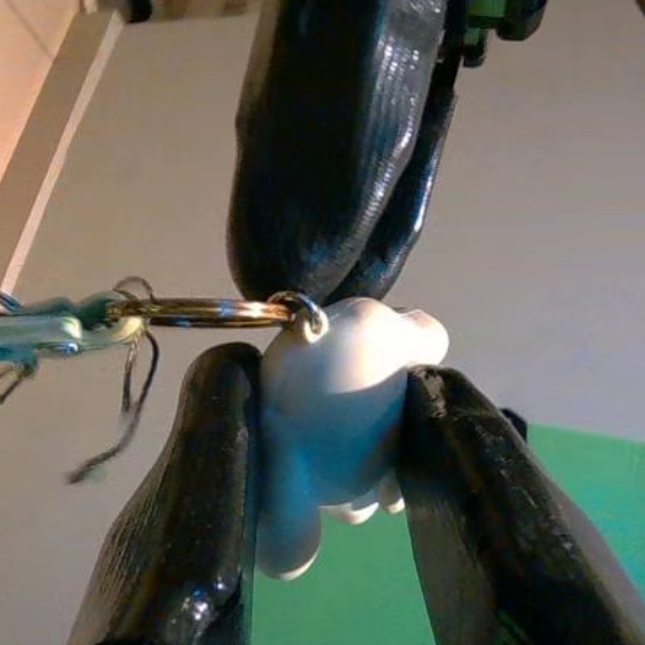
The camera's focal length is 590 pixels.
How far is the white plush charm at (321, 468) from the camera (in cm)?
9.2
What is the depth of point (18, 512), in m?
0.784
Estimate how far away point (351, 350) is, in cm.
8.5
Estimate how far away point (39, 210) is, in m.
0.960
